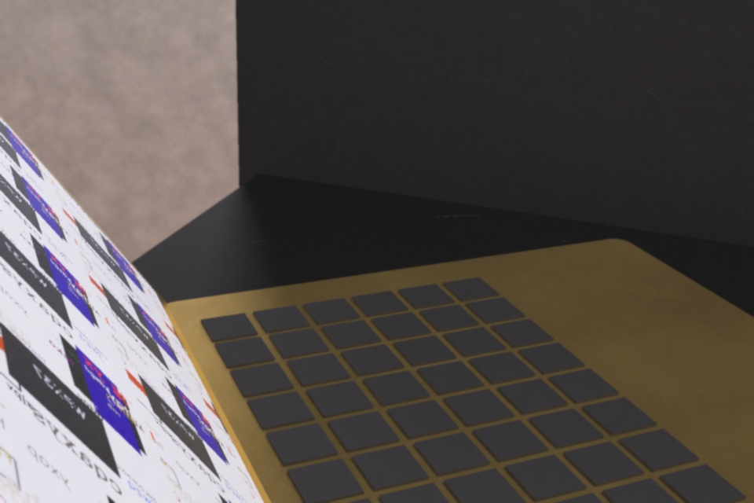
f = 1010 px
Pick the farther one: pixel (559, 497) or pixel (134, 279). Use a full sentence.
Comparing pixel (134, 279) and pixel (559, 497), the more distant object is pixel (134, 279).
Pick the farther one: pixel (201, 75) or pixel (181, 411). Use a full sentence.
Comparing pixel (181, 411) and pixel (201, 75), the more distant object is pixel (201, 75).
Pick the farther one: pixel (94, 302) or pixel (56, 354). Use a full sentence.
Comparing pixel (56, 354) and pixel (94, 302), the more distant object is pixel (94, 302).
